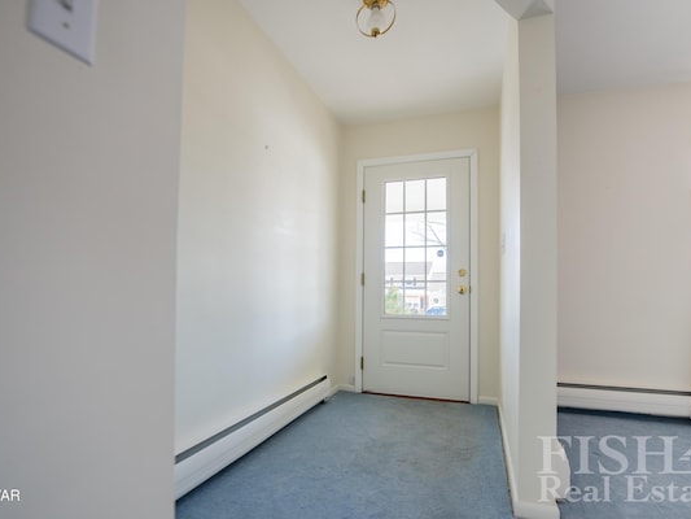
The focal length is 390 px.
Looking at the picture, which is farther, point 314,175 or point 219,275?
point 314,175

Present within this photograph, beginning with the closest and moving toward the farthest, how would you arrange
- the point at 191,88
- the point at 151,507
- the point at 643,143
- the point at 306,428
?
the point at 151,507 < the point at 191,88 < the point at 306,428 < the point at 643,143

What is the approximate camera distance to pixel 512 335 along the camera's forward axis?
202 centimetres

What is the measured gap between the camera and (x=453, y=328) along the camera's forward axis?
3378mm

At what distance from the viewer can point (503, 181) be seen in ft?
9.28

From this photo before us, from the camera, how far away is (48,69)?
389 millimetres

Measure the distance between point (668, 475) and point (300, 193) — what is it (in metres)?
2.73

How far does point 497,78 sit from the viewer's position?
291cm

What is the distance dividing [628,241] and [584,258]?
332 mm

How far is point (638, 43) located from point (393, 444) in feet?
9.81

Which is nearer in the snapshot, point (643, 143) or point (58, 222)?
point (58, 222)

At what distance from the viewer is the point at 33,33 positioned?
1.23 feet

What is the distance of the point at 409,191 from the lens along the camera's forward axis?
11.7 feet

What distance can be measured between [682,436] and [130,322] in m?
3.40

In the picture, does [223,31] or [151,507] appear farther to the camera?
[223,31]

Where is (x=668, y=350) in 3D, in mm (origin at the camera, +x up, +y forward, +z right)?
(-687, 3007, 2424)

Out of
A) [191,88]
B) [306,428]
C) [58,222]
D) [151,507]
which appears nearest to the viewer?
[58,222]

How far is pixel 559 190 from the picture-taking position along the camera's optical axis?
327 cm

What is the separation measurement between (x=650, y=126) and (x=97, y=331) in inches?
155

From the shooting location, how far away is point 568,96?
328 centimetres

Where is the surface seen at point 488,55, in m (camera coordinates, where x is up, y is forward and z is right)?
(1.35, 2.62, 0.94)

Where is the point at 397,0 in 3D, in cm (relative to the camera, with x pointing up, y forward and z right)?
(139, 211, 28)

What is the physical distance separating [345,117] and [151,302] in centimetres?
337
